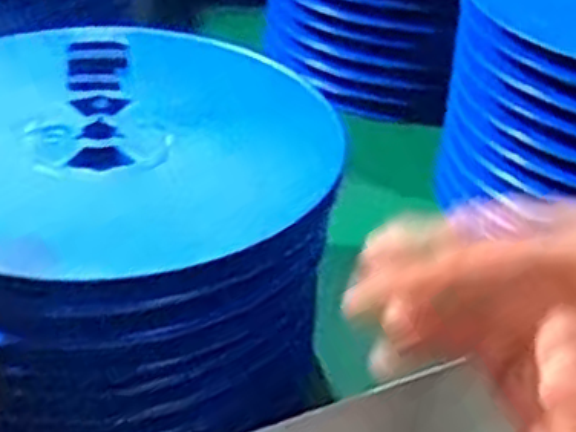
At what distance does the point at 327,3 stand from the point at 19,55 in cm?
23.8

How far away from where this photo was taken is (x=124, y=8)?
1.596 feet

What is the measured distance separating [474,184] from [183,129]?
18.3 centimetres

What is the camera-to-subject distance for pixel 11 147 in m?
0.346

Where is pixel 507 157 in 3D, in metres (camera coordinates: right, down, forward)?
(0.102, -0.028, 0.467)

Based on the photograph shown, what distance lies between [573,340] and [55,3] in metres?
0.316

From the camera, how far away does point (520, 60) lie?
44.4cm

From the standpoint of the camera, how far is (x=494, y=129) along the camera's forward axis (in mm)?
471

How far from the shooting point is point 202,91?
1.277 feet

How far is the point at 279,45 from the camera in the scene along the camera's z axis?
62.8 cm

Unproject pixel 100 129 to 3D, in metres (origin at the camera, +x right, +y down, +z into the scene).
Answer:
(-0.069, -0.032, 0.363)

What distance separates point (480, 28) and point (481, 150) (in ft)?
0.193

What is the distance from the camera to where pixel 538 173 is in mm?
458

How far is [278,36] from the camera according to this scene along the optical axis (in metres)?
0.624

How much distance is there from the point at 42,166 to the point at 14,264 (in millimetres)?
54

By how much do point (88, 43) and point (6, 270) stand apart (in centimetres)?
15.2

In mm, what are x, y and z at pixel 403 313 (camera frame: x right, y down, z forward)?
(34, 28, 294)

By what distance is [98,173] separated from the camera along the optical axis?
34.1cm
